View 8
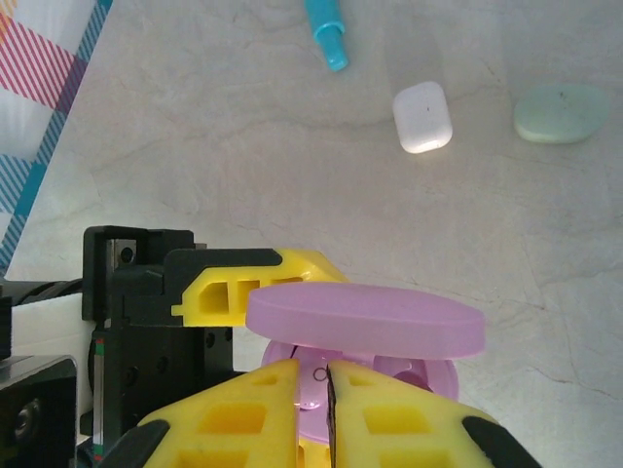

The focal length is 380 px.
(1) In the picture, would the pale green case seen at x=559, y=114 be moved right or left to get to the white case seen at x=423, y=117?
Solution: left
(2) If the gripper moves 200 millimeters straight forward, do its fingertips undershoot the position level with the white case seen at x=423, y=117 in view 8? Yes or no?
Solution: yes
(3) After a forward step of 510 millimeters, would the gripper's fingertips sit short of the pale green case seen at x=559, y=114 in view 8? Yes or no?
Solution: no
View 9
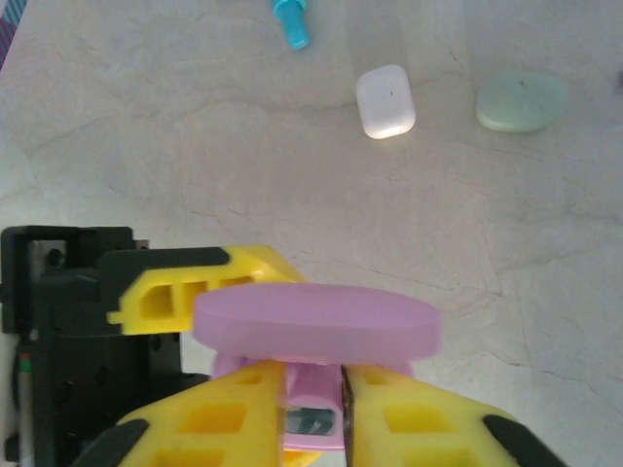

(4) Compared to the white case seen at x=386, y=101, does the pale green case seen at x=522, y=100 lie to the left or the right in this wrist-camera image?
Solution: right
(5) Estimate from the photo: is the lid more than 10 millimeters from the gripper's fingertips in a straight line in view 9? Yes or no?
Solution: yes
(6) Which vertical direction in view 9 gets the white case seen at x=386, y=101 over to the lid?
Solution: down
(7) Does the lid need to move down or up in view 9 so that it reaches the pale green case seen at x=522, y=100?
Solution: up
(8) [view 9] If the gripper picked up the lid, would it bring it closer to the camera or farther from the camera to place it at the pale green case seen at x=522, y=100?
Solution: farther
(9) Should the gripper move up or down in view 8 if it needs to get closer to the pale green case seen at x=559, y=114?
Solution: up
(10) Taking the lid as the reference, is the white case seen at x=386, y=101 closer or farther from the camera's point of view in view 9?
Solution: farther
